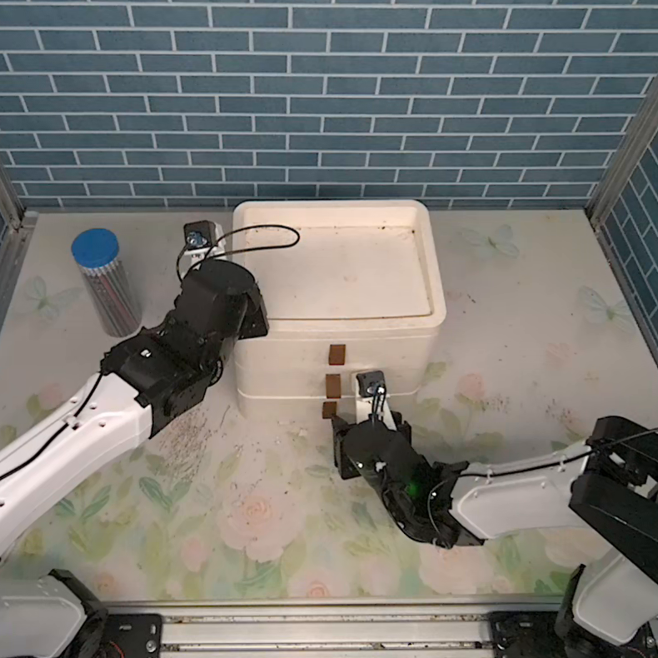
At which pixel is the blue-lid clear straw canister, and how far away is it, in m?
(97, 249), 0.903 m
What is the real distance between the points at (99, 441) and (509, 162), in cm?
96.6
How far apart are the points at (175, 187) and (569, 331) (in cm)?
78.8
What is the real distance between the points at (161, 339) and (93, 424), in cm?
12.3
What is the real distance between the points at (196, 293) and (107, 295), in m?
0.429
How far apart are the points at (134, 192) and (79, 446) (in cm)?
82.0
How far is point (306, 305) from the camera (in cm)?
79.3
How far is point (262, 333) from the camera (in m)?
0.716
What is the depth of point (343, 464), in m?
0.812
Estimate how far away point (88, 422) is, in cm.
50.3
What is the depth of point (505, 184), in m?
1.236
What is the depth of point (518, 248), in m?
1.187
